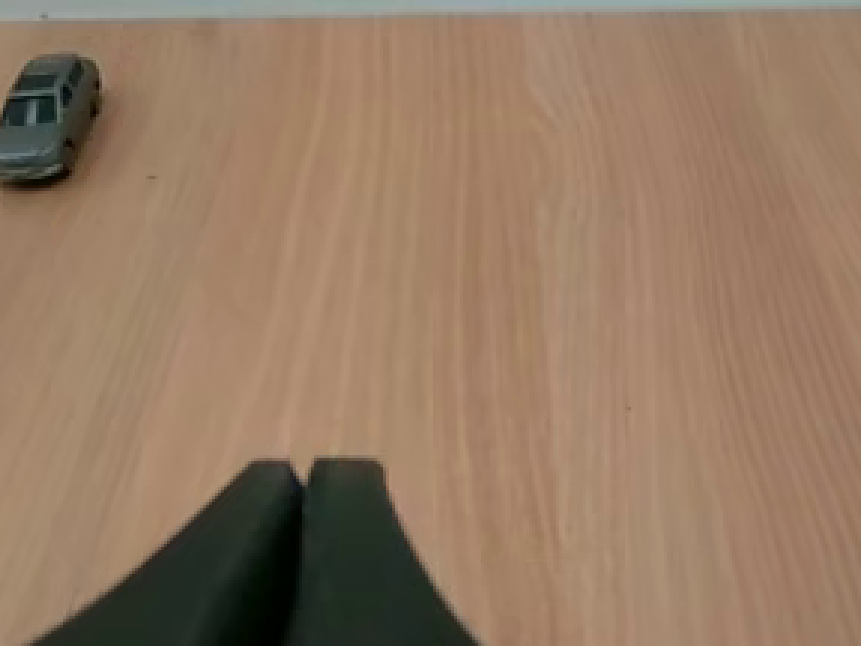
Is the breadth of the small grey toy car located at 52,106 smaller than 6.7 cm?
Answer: Yes.
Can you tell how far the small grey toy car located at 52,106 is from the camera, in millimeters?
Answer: 396 mm.
